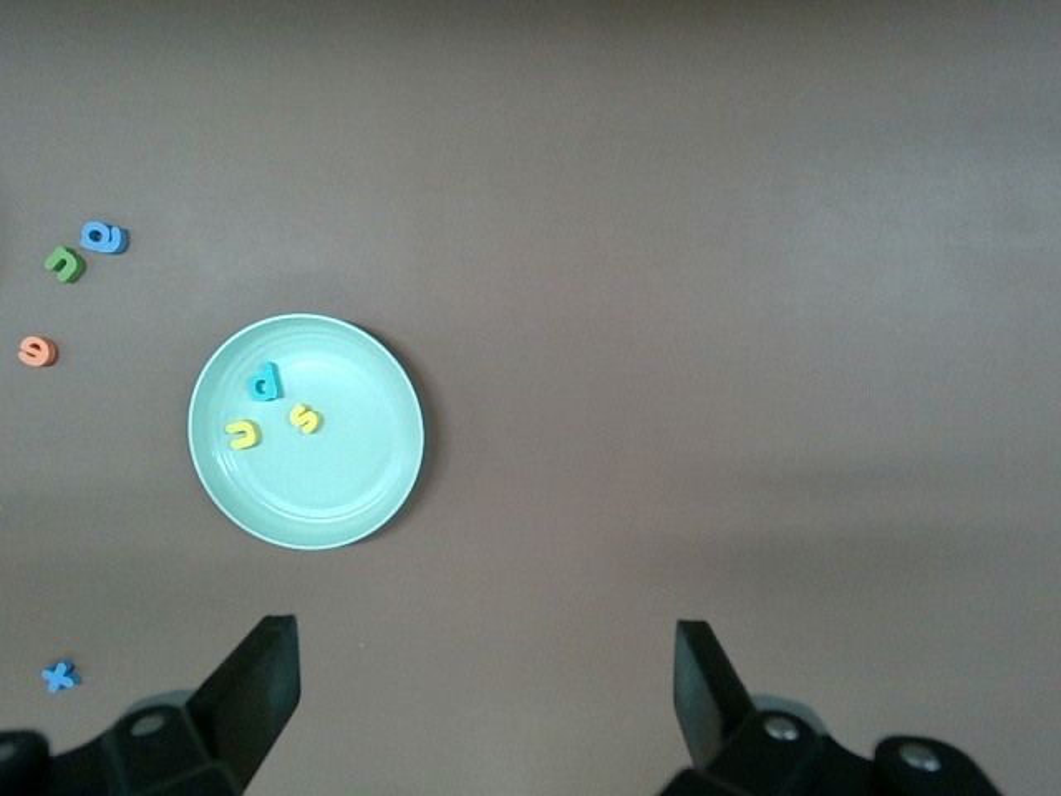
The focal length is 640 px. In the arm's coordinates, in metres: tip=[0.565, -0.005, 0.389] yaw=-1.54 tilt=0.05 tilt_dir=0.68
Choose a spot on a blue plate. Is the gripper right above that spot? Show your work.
Blue plate: at (319, 490)
Where the gripper would land: (531, 435)
Error right in the picture ~ -0.185 m
Error up in the picture ~ -0.045 m
Picture right, in the arm's axes = (cos(yaw), sin(yaw)) = (cos(-1.54), sin(-1.54)) = (0.031, -1.000)
Picture up, in the arm's axes = (-sin(yaw), cos(yaw)) = (1.000, 0.031)
Move = error right * picture right + error up * picture up = -0.185 * (0.031, -1.000) + (-0.045) * (1.000, 0.031) = (-0.051, 0.184) m
New position = tip + move = (0.565, -0.005) + (-0.051, 0.184) = (0.514, 0.179) m
Distance to move = sqrt((-0.051)**2 + 0.184**2) = 0.191 m
Lined up (within 0.02 m)? 0.191 >= 0.02, so no
